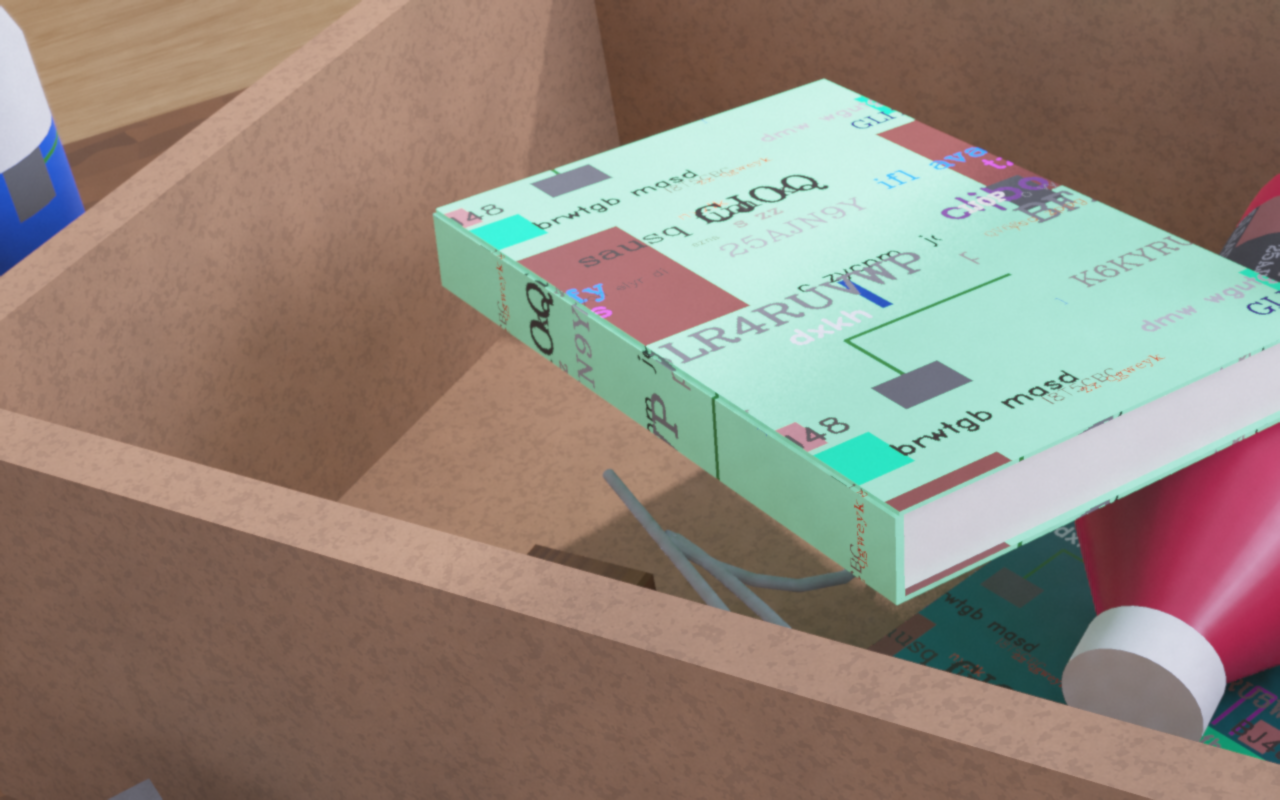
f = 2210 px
What's the z-distance of the book located at column 875, row 326 from the camera? Answer in a sentence.
Answer:
The book located at column 875, row 326 lies at roughly 46.4cm from the camera.
For this image, determine the depth of the point at column 1149, row 55. Answer in a sentence.
Answer:
From the viewpoint of this photo, the point at column 1149, row 55 is 59.6cm away.
Let me know the depth of the point at column 396, row 327. Answer in a sentence.
Answer:
From the look of it, the point at column 396, row 327 is 63.2cm from the camera.
Give me the range from the camera to the point at column 190, row 309. Answer in a sentence.
Answer:
The camera's distance to the point at column 190, row 309 comes out to 55.6cm.
How distant is the point at column 691, row 595 from the book located at column 875, row 326? Answer in a sentence.
Answer:
Measured in 3D, the distance from the book located at column 875, row 326 to the point at column 691, row 595 is 12.8cm.
Which is further into the scene, the point at column 326, row 394 or the point at column 43, row 735? Answer in a sentence.
Answer:
Comparing how far the point at column 326, row 394 and the point at column 43, row 735 are from the camera, the farther is the point at column 326, row 394.
i need the depth for the point at column 420, row 55
Answer in a sentence.
Answer:
The point at column 420, row 55 sits 61.6cm from the camera.
What's the spatial distance between the point at column 1149, row 55 and the point at column 43, row 735? Answer in a sentence.
Answer:
Measured in 3D, the distance from the point at column 1149, row 55 to the point at column 43, row 735 is 33.5cm.
